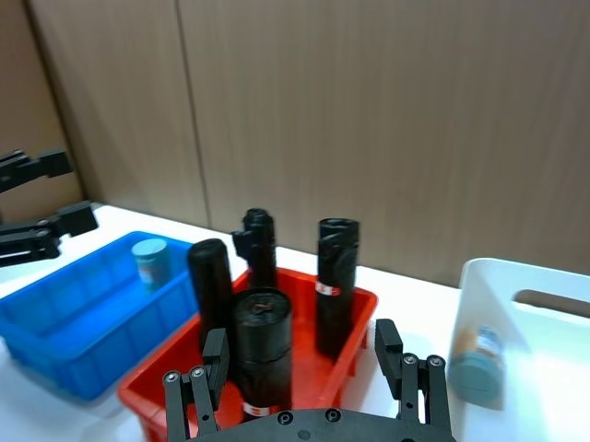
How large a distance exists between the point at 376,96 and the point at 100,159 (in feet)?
2.152

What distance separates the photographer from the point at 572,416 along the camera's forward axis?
0.356 metres

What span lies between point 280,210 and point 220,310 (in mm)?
314

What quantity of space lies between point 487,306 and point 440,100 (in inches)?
10.24

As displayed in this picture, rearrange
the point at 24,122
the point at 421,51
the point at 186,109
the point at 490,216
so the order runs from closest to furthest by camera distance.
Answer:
the point at 421,51, the point at 490,216, the point at 186,109, the point at 24,122

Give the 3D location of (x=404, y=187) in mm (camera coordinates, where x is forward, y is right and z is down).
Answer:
(531, 162, -50)

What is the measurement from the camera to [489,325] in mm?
427

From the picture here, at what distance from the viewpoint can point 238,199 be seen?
693mm

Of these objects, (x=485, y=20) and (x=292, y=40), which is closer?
(x=485, y=20)

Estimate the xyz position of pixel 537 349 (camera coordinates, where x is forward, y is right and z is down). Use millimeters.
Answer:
(418, 284, 149)

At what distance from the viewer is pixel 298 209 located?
63.6cm

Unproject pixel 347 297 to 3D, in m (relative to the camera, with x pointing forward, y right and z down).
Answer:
(0.407, 0.060, 0.086)

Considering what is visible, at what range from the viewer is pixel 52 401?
39.3 cm

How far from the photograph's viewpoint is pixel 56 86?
0.795 meters

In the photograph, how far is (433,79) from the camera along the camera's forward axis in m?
0.456

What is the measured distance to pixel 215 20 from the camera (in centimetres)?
56.5

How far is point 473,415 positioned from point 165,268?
0.426 meters

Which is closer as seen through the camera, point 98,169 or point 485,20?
point 485,20

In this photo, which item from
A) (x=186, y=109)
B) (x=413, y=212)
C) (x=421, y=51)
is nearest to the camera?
(x=421, y=51)

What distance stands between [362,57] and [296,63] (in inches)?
3.98

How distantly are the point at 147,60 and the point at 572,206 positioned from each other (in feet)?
2.294

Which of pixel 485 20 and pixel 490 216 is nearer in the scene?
pixel 485 20

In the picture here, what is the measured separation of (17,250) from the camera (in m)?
0.211
